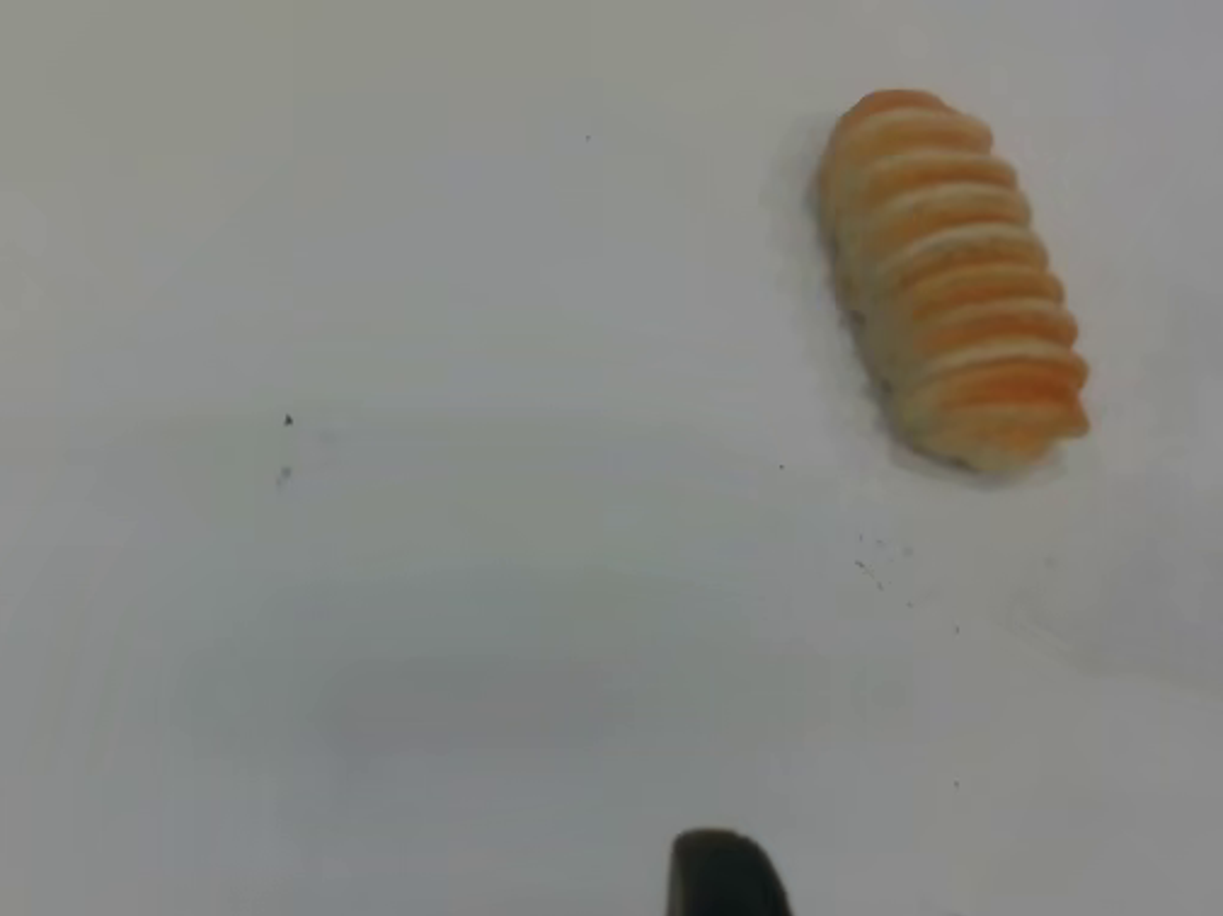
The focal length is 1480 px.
[request] What is the real-world size of the bread at its longest? (Unit: cm)
[reply] approximately 13.2 centimetres
